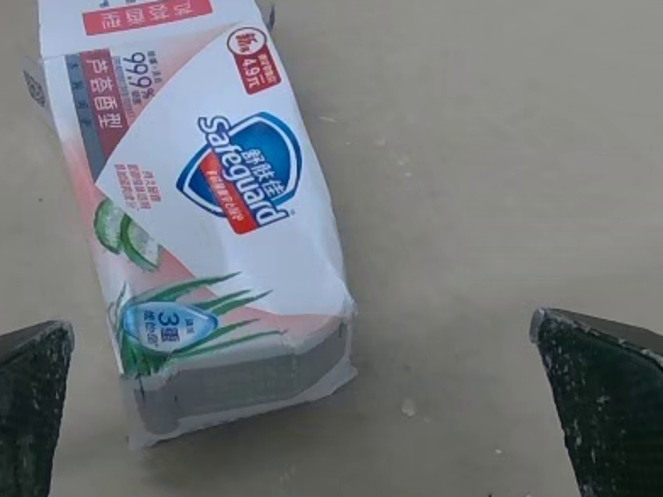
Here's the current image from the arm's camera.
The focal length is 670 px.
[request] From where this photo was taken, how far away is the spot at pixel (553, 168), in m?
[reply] about 0.197 m
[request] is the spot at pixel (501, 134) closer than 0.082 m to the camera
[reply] no
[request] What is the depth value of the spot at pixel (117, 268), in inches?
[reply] about 5.2 in
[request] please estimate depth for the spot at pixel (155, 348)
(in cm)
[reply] about 12.3 cm
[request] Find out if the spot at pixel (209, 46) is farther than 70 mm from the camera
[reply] yes
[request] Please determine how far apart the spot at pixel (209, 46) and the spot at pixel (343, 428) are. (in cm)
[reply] about 9.9 cm
